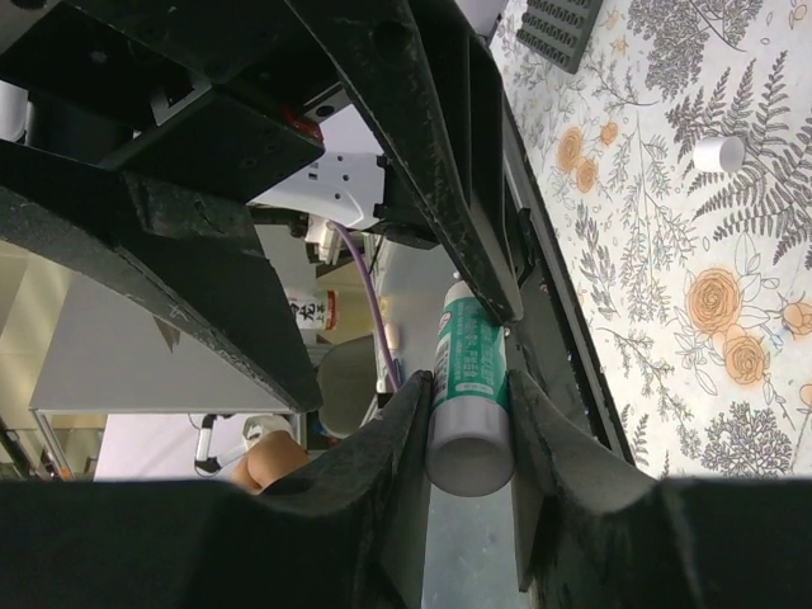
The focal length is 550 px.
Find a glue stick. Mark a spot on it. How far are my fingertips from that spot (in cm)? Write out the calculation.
Where the fingertips would meet: pixel (471, 378), depth ≈ 14.9 cm
Glue stick: pixel (467, 457), depth ≈ 11.6 cm
Forward = object depth − fingertip depth = 11.6 − 14.9 = -3.3 cm
Right of the fingertips ≈ -0.1 cm
Down from the fingertips ≈ 1.3 cm
Total distance = √(forward² + right² + down²) = √((-3.3)² + (-0.1)² + 1.3²) = 3.5 cm
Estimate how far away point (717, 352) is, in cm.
32.1
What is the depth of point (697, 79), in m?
0.350
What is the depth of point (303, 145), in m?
0.174
